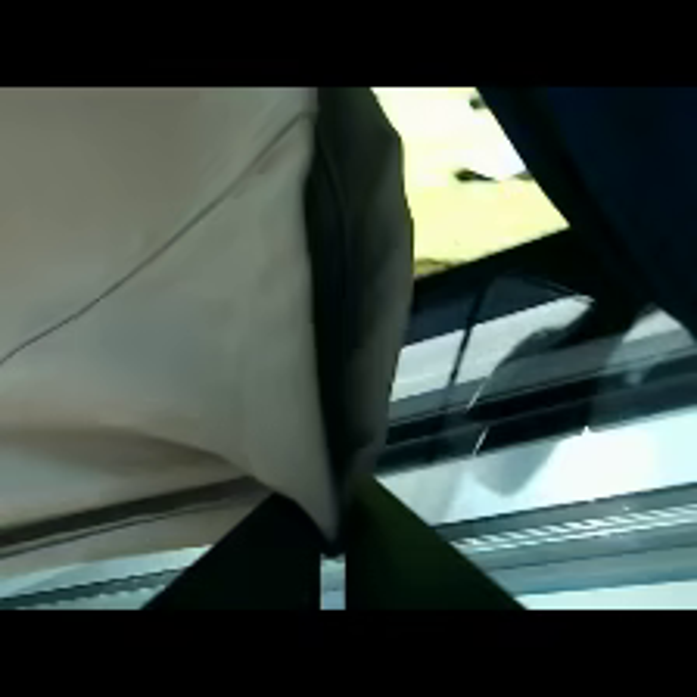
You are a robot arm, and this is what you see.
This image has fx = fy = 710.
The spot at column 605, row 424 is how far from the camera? 22.8 cm
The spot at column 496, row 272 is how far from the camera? 23.1 cm
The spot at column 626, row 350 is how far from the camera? 22.1 cm
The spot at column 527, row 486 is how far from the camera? 24.8 cm
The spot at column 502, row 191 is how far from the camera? 22.1 cm
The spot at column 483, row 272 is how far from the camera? 23.3 cm
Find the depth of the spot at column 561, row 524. 24.7 cm
